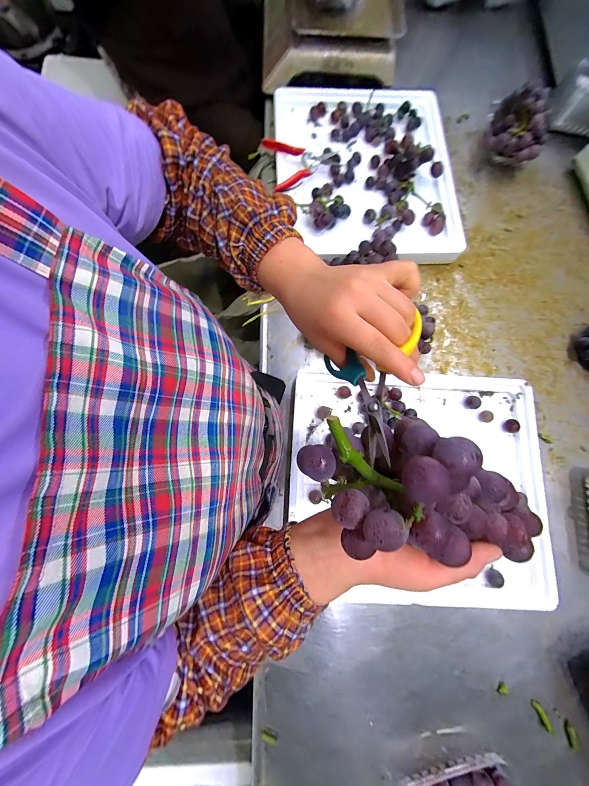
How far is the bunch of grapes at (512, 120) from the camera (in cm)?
62.4
